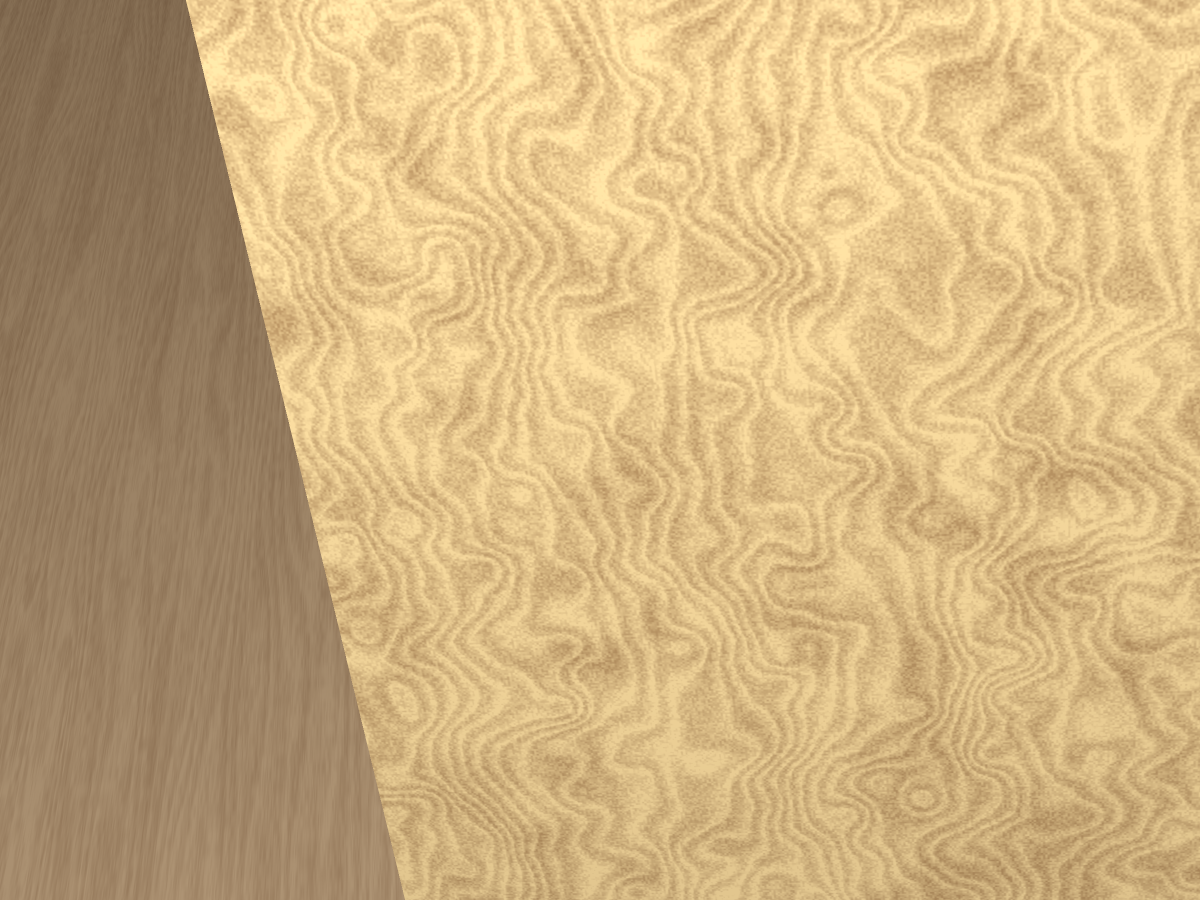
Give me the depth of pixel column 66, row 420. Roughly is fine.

~39 inches

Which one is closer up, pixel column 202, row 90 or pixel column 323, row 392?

pixel column 323, row 392

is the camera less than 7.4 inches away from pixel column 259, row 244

no

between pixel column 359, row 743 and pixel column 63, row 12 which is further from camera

pixel column 63, row 12

